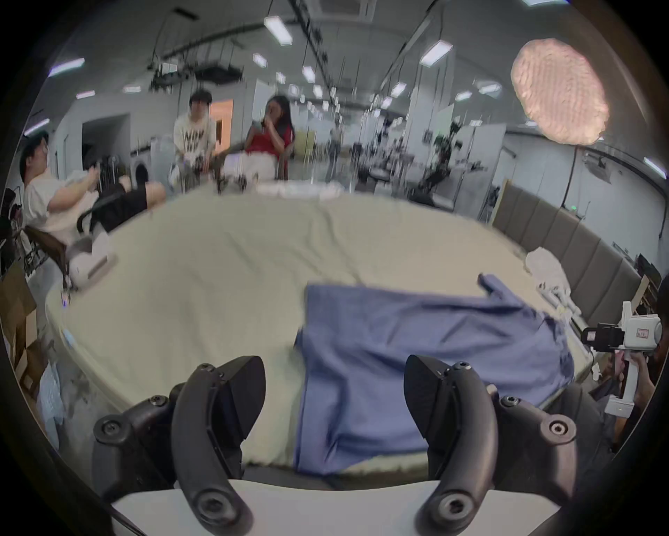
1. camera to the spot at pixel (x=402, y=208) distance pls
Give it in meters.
~0.949 m.
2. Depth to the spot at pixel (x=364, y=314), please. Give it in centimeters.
~32.3 cm.
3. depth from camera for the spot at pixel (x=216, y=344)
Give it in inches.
~9.2 in.
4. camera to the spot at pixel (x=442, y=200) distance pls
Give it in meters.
~2.533 m.
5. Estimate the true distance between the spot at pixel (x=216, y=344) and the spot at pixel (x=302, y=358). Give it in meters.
~0.124 m.
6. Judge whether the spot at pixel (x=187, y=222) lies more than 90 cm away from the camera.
No.
